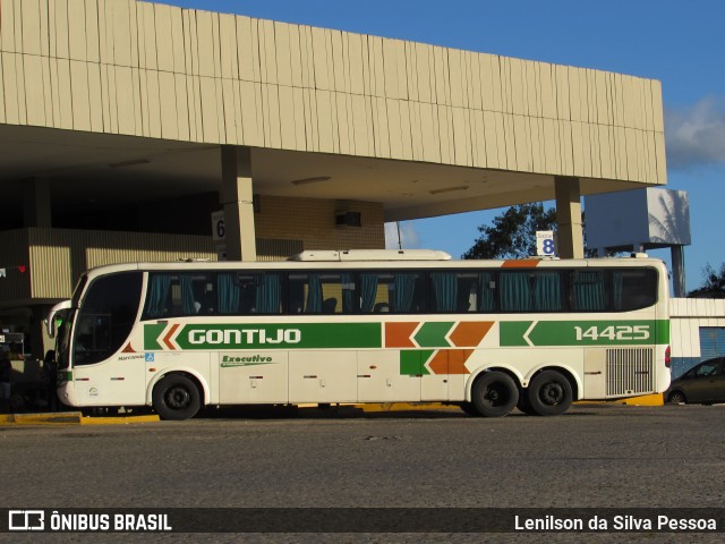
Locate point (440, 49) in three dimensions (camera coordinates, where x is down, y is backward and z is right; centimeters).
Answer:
(-537, -3120, 187)

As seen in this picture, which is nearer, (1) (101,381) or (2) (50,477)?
(2) (50,477)

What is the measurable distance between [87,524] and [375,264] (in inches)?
587

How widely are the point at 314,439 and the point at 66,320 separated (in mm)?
7268

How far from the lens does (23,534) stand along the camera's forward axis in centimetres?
952

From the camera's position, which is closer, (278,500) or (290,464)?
(278,500)

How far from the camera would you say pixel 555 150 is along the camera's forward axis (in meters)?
33.9

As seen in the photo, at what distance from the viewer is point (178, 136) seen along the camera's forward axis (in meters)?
26.9

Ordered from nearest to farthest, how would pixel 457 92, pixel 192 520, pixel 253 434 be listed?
1. pixel 192 520
2. pixel 253 434
3. pixel 457 92

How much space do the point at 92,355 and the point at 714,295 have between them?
198 ft

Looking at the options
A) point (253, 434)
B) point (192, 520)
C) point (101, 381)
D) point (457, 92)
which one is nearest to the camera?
point (192, 520)

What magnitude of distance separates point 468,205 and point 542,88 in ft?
30.8

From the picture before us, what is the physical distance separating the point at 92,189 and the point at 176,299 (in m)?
13.0

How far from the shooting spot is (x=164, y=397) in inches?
936

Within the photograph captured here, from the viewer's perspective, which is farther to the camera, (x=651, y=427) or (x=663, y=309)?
(x=663, y=309)

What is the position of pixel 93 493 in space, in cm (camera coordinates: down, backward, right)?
(204, -1193, -248)

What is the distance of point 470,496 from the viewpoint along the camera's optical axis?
11461 millimetres

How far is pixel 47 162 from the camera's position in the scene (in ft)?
99.8

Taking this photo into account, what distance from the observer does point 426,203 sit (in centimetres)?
4300

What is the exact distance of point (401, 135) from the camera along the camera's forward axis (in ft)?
100.0

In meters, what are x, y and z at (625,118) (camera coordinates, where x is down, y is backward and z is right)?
(-4.19, -35.28, 7.18)

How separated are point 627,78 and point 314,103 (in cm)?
1058

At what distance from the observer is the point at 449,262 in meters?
24.7
